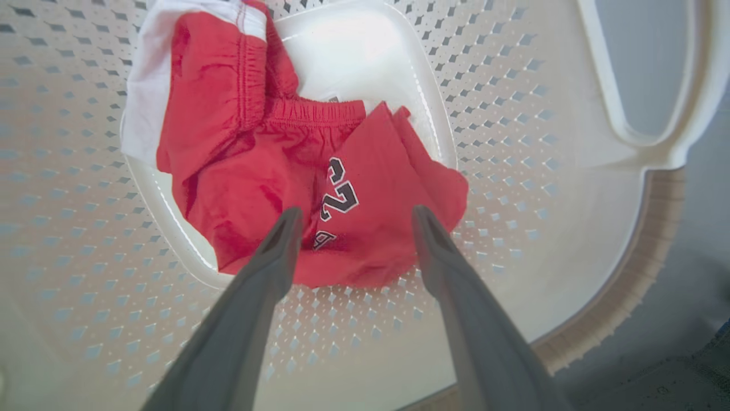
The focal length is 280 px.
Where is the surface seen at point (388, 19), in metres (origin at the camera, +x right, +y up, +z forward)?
(0.020, 0.142, 0.220)

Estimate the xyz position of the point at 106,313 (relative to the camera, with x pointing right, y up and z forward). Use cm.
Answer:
(-14.8, -6.6, 15.5)

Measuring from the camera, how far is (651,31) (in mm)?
241

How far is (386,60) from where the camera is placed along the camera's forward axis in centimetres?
23.3

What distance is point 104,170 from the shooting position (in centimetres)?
18.6

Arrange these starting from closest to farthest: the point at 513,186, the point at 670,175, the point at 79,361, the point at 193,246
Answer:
the point at 670,175
the point at 79,361
the point at 513,186
the point at 193,246

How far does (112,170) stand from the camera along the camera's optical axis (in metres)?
0.191

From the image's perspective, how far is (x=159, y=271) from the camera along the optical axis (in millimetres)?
201

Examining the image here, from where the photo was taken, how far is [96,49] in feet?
0.523

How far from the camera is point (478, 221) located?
20.6 centimetres

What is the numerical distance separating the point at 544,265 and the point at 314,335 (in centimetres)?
14.0

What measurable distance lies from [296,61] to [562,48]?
0.182 meters

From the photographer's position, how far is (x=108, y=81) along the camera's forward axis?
17.9 centimetres

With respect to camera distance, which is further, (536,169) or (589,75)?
(536,169)

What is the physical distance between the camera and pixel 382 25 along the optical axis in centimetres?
22.4

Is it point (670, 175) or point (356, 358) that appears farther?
point (356, 358)

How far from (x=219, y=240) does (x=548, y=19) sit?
0.213 meters

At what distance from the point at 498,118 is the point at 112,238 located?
10.57 inches

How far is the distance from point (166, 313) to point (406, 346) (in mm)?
163

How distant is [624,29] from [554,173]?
0.210 m

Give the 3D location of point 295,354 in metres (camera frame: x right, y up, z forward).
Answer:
(-0.041, -0.094, 0.167)

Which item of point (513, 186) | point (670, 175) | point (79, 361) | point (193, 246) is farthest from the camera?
point (193, 246)

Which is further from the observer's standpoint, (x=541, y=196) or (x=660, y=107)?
(x=660, y=107)
